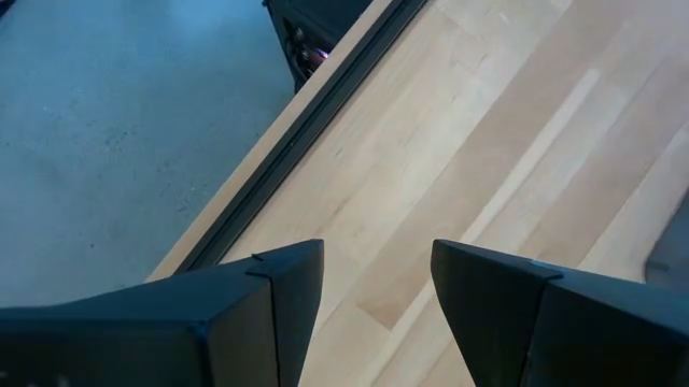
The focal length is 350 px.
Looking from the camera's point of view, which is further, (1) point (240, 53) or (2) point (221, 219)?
(1) point (240, 53)

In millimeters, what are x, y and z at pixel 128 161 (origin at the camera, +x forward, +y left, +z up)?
(1140, 721, 115)

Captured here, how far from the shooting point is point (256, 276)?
0.209ft

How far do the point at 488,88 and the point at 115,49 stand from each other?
132.3 centimetres

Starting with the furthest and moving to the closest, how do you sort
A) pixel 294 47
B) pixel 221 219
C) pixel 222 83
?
pixel 222 83 → pixel 294 47 → pixel 221 219

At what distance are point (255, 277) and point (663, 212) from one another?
0.37 meters

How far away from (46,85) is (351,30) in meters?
1.35

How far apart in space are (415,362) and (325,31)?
0.59m

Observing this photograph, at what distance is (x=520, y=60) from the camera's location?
30.8 cm

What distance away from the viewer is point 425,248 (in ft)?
0.97

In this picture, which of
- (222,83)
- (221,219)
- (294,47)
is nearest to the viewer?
(221,219)

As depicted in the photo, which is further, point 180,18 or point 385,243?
point 180,18

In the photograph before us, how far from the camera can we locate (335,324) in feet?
0.95

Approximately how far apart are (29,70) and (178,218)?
732mm

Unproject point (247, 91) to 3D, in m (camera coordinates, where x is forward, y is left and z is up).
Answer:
(1.157, 0.334, 0.349)

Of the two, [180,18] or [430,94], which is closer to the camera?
[430,94]

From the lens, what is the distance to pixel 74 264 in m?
1.11

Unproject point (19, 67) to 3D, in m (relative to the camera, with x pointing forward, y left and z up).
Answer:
(1.172, 1.112, 0.440)

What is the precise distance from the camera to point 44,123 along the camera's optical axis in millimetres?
1155

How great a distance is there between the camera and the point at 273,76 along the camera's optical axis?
116.2 centimetres

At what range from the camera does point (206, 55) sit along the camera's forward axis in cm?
117.1

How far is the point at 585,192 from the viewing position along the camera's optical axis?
0.30 m

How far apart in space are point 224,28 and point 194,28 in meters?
0.10
